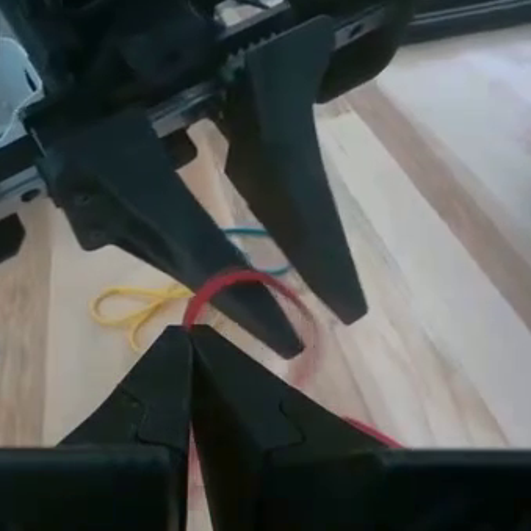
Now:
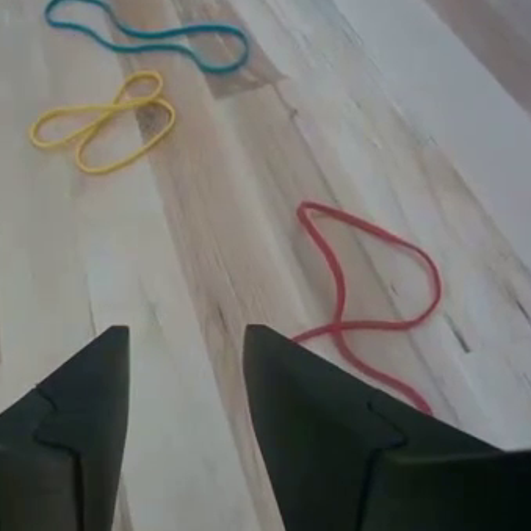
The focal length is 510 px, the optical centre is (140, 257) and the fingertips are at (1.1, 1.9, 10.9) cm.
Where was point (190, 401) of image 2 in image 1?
out of view
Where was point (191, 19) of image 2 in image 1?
[245, 221]
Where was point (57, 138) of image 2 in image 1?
[114, 316]
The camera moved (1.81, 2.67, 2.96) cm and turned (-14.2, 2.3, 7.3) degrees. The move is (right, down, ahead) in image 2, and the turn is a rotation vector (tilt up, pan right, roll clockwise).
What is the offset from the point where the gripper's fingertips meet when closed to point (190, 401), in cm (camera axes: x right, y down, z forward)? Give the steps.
Match in image 1: out of view, so can't triangulate
Depth ≈ 19.8 cm
Right of the camera = (x - centre x) * depth / focal length = (190 - 140) * 19.8 / 510 = 1.9 cm
Down from the camera = (y - centre y) * depth / focal length = (401 - 257) * 19.8 / 510 = 5.6 cm
From the fingertips = (right, down, depth) - fingertips = (1.9, 5.6, 19.8) - (1.1, 1.9, 10.9) = (0.8, 3.7, 8.9) cm
Between the fingers? no
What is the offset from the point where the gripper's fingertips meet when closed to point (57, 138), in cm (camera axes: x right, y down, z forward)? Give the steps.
Match in image 1: (114, 316)
Lens distortion: small
Corrected for the turn = (114, 316) rotated by (14.2, -2.3, -7.3) degrees = (93, 193)
Parallax in y = 193 - 138 = 55 px
Pixels from centre = 193 - 257 = -64 px
Depth = (focal length * move down - pixels from centre * move ahead) / parallax = (510 * 2.67 - (-64) * 2.96) / 55 = (1361.7 - (-189.44)) / 55 = 1551.14 / 55 = 28.2 cm
Right of the camera = (x - centre x) * depth / focal length = (57 - 140) * 28.2 / 510 = -4.6 cm
Down from the camera = (y - centre y) * depth / focal length = (138 - 257) * 28.2 / 510 = -6.6 cm
From the fingertips = (right, down, depth) - fingertips = (-4.6, -6.6, 28.2) - (1.1, 1.9, 10.9) = (-5.7, -8.5, 17.3) cm
Between the fingers? no
